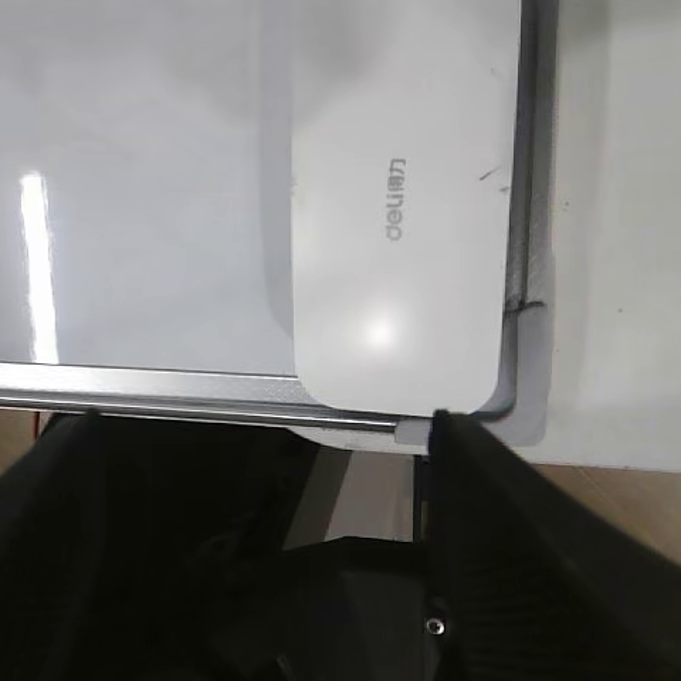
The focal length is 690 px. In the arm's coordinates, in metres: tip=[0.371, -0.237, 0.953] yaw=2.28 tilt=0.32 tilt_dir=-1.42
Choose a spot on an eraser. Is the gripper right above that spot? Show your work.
Eraser: pixel (406, 256)
Going straight down, the gripper lands at: (338, 322)
Offset right in the image ≈ 0.018 m
Offset up in the image ≈ 0.021 m
Image right, in the arm's axes = (cos(yaw), sin(yaw)) = (cos(2.28), sin(2.28)) = (-0.651, 0.759)
Image up, in the arm's axes = (-sin(yaw), cos(yaw)) = (-0.759, -0.651)
Move = offset right × image right + offset up × image up = 0.018 × (-0.651, 0.759) + 0.021 × (-0.759, -0.651) = (-0.028, 0.000) m
Goal = tip + move = (0.371, -0.237) + (-0.028, 0.000) = (0.343, -0.237) m
Length of the move = √((-0.028)² + 0.000²) = 0.028 m
Lined up (within 0.02 m)? 0.028 ≥ 0.02, so no
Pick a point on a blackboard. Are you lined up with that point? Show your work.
Blackboard: pixel (94, 185)
Going straight down, the gripper lands at: (338, 322)
Offset right in the image ≈ -0.096 m
Offset up in the image ≈ 0.036 m
Image right, in the arm's axes = (cos(yaw), sin(yaw)) = (cos(2.28), sin(2.28)) = (-0.651, 0.759)
Image up, in the arm's axes = (-sin(yaw), cos(yaw)) = (-0.759, -0.651)
Move = offset right × image right + offset up × image up = -0.096 × (-0.651, 0.759) + 0.036 × (-0.759, -0.651) = (0.035, -0.096) m
Goal = tip + move = (0.371, -0.237) + (0.035, -0.096) = (0.406, -0.333) m
Length of the move = √(0.035² + (-0.096)²) = 0.102 m
Lined up (within 0.02 m)? 0.102 ≥ 0.02, so no
